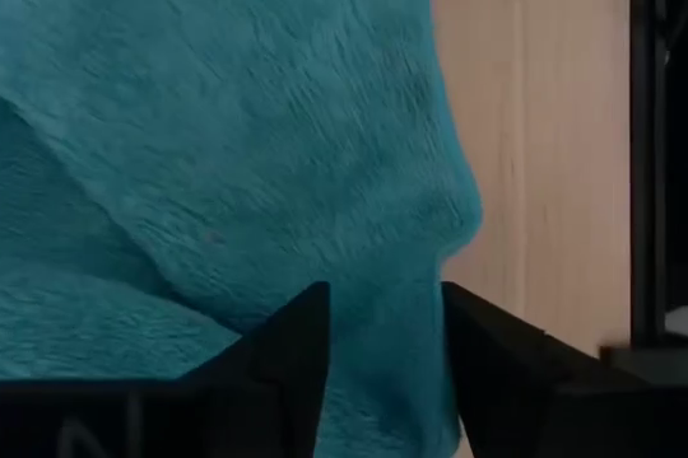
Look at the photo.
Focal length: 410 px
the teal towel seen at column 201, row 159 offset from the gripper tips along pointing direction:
3.1 cm
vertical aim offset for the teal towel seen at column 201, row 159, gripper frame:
3.3 cm up
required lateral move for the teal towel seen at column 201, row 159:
left
